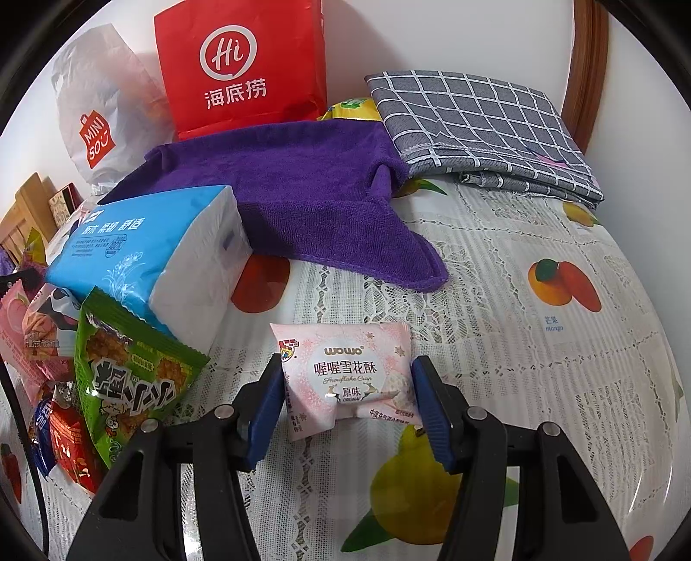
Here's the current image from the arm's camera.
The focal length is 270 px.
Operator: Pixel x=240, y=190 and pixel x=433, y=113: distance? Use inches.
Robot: It comes to 9.7 in.
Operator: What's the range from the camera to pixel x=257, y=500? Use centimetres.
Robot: I'd estimate 8.1 cm.
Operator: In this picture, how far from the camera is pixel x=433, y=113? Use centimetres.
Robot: Its depth is about 26.6 cm.
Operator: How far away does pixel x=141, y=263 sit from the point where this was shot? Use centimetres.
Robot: That's 8.9 cm.
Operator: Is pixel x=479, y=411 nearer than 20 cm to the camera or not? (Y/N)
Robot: Y
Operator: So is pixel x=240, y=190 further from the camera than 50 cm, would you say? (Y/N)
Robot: N
